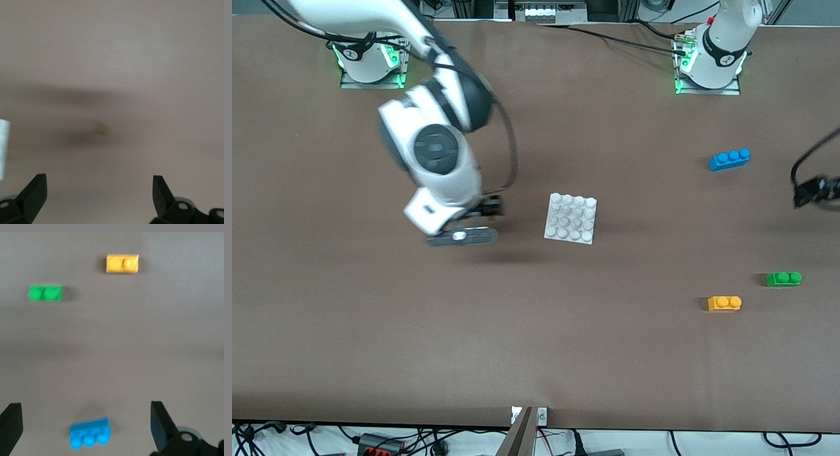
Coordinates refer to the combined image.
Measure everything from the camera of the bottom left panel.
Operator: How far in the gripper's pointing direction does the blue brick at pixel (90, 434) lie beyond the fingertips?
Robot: Roughly 32.0 cm ahead of the tips.
